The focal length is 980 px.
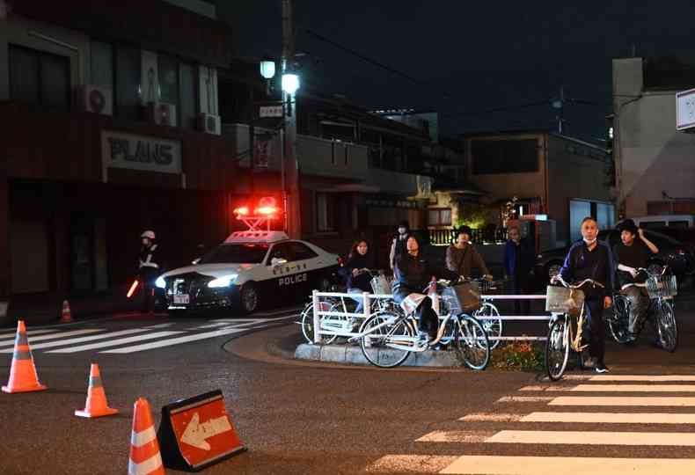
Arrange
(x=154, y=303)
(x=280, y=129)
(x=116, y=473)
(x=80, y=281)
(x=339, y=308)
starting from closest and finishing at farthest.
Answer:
1. (x=116, y=473)
2. (x=339, y=308)
3. (x=154, y=303)
4. (x=80, y=281)
5. (x=280, y=129)

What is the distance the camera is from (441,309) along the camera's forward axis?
1247cm

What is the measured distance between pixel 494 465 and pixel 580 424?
1.71 m

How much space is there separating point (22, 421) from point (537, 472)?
5.19 metres

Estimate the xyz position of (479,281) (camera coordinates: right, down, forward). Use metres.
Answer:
(1.98, 0.67, 14.66)

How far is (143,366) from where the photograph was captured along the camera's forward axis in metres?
13.5

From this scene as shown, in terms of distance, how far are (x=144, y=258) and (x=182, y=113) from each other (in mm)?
9903

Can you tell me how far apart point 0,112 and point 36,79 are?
2.69 meters

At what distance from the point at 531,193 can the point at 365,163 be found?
18950 millimetres

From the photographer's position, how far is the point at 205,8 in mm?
31250

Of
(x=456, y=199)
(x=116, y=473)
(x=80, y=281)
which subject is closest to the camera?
(x=116, y=473)

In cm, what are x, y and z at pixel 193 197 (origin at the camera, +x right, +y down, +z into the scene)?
(-504, -131, 3184)

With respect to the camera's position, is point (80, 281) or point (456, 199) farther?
point (456, 199)

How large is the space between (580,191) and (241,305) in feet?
156

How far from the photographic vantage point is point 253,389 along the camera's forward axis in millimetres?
11156

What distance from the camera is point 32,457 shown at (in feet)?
26.1

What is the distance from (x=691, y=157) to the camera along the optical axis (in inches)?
1719

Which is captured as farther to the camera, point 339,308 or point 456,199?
point 456,199

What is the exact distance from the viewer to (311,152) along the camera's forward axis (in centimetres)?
3662

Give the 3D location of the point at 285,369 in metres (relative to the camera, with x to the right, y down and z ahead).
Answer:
(-0.81, 1.73, 12.73)

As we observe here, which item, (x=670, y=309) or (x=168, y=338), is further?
(x=168, y=338)

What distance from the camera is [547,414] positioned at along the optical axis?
29.9ft

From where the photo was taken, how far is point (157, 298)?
21.2 meters
